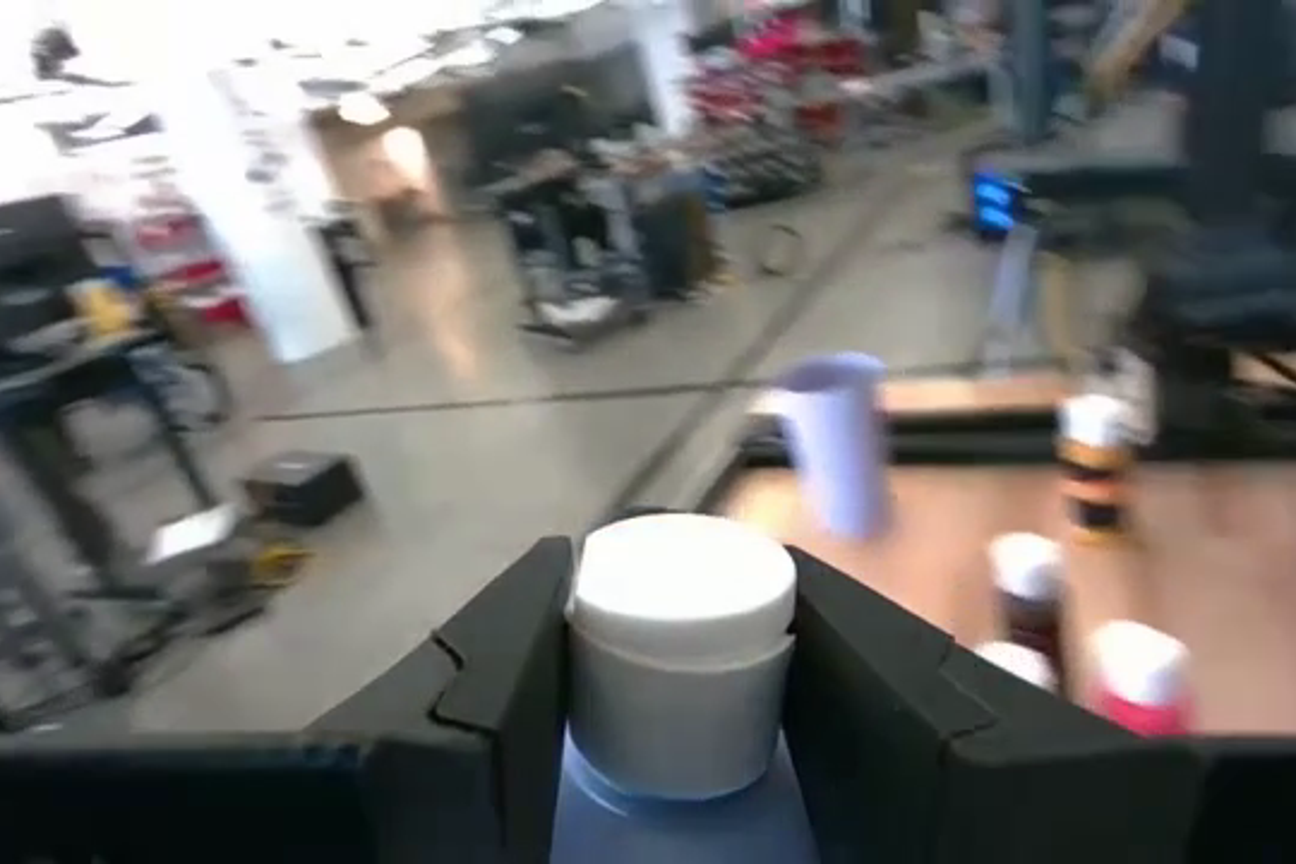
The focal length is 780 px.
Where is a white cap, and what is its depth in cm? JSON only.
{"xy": [1143, 658], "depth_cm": 31.2}
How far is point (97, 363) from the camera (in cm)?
267.8
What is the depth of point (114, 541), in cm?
307.2
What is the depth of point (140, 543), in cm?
329.4
